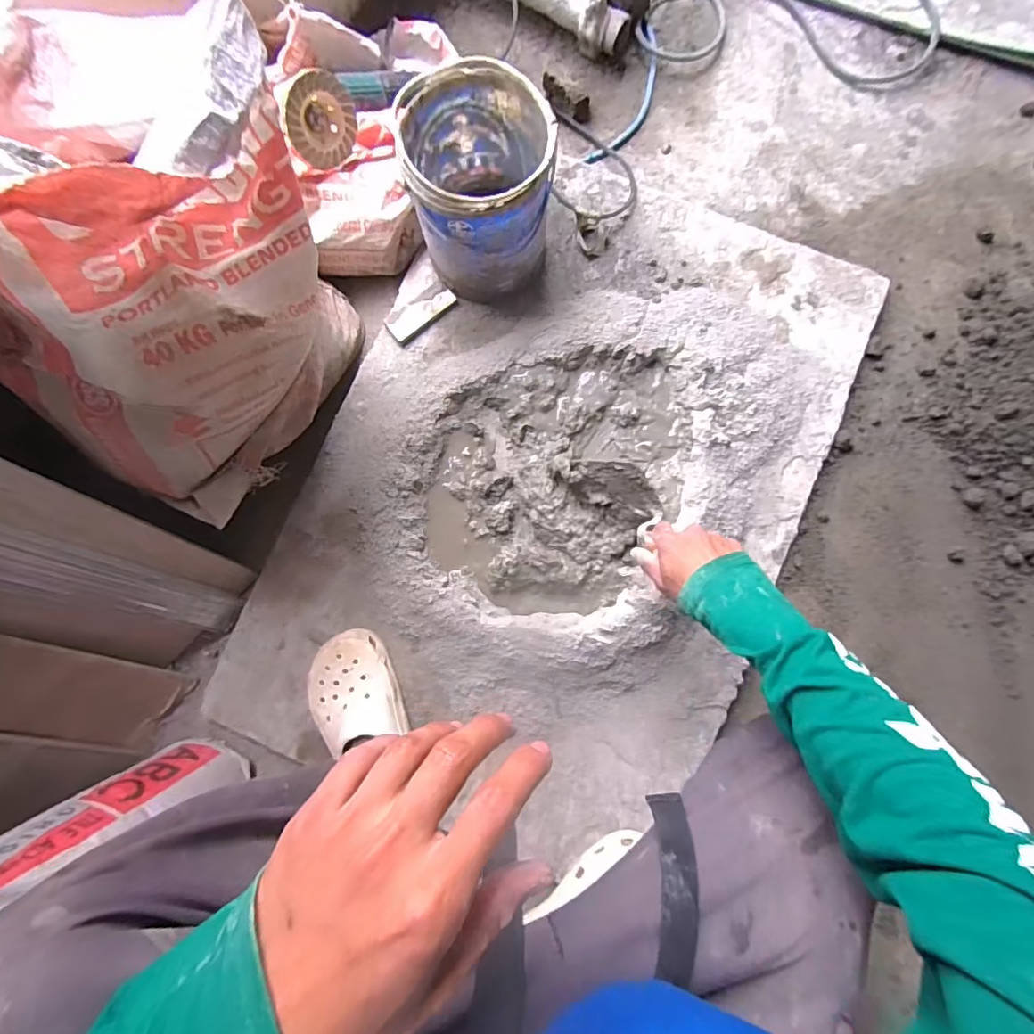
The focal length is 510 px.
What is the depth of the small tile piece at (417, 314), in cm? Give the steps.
Opposite edges: (392, 338), (451, 290)
Actual size ~ 10.7 cm
Size in the image = sqrt((451 - 392)**2 + (338 - 290)**2) = 76 px
Distance = focal length * actual size / size in the image = 510 * 10.7 / 76 = 71.8 cm
